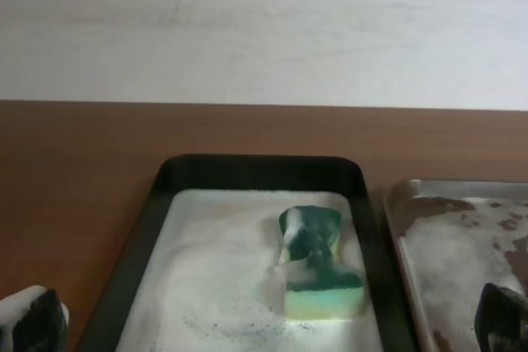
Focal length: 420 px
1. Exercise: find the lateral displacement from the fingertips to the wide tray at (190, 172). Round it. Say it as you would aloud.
Left by eight centimetres.
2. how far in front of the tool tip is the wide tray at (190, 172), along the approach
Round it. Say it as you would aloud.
Thirty centimetres.
